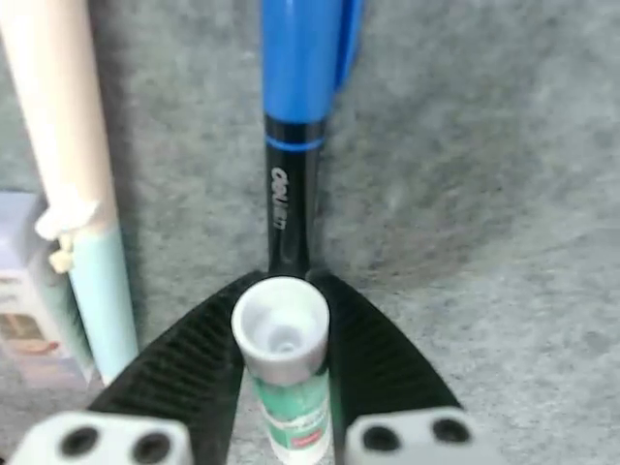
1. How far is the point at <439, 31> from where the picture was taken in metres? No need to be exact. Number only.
0.09
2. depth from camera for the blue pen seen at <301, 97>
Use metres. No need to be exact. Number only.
0.08
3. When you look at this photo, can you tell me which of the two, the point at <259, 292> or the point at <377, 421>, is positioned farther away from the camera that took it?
point at <259, 292>
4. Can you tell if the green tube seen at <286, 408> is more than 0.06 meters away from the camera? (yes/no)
Yes
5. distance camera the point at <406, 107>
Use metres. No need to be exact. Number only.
0.10
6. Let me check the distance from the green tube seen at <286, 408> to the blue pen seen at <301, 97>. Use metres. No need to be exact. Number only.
0.08
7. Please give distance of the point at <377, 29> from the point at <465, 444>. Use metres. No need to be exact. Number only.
0.08
